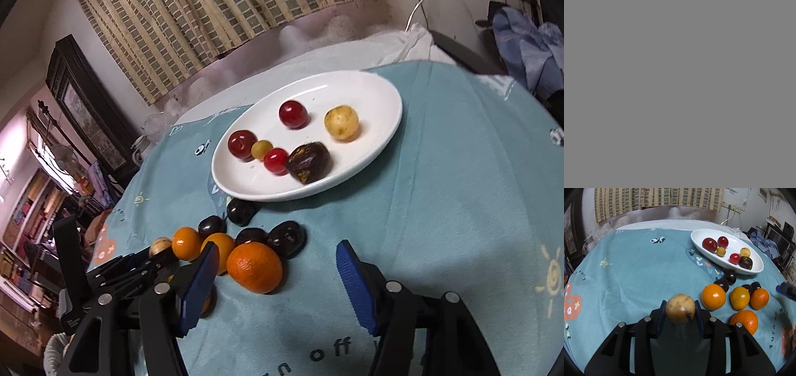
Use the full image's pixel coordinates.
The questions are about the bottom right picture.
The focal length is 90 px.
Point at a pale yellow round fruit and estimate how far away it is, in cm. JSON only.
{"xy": [680, 308], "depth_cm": 9.8}
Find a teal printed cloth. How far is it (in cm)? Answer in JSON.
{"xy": [636, 274], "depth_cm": 16.7}
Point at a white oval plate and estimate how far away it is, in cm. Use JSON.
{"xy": [730, 235], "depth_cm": 30.7}
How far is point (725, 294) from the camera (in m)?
0.152
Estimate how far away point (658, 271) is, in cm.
17.6
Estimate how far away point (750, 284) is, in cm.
16.8
